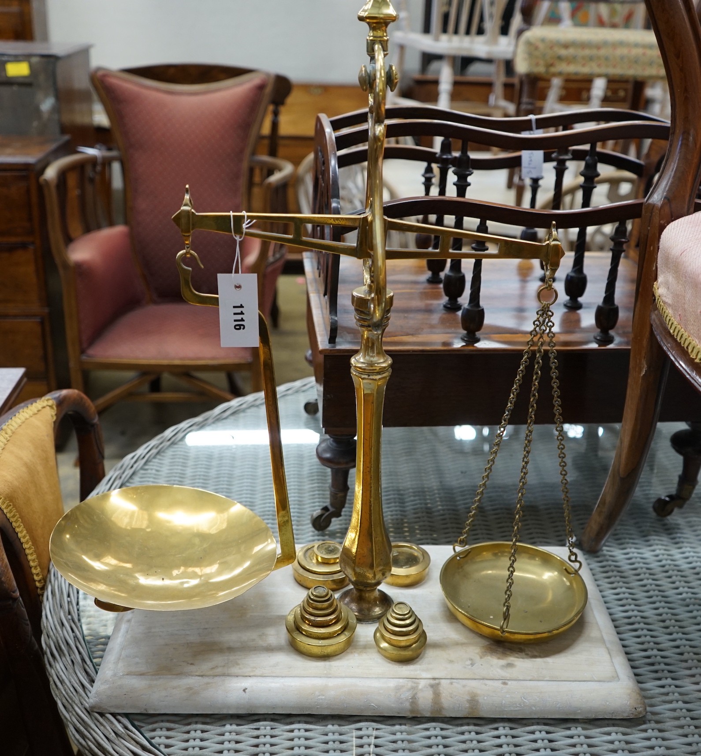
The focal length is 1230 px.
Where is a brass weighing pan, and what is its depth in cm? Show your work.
Pixel: (176, 535)
Edge pixels: (76, 585), (285, 480)
Size in the image = √((285 - 76)² + (585 - 480)²) = 234 px
Physical size ≈ 25.2 cm
Depth = focal length × physical size / size in the image = 1230 × 25.2 / 234 = 132.5 cm
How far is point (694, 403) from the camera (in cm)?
156.8
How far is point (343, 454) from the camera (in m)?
1.532
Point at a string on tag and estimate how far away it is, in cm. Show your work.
Pixel: (239, 243)
Edge pixels: (235, 288), (244, 210)
Size in the image = √((244 - 235)² + (288 - 210)²) = 79 px
Physical size ≈ 7.4 cm
Depth = focal length × physical size / size in the image = 1230 × 7.4 / 79 = 115.2 cm
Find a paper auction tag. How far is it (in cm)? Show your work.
Pixel: (238, 309)
Edge pixels: (237, 273), (239, 346)
Size in the image = √((239 - 237)² + (346 - 273)²) = 73 px
Physical size ≈ 7.1 cm
Depth = focal length × physical size / size in the image = 1230 × 7.1 / 73 = 119.6 cm
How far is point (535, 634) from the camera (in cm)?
126.2
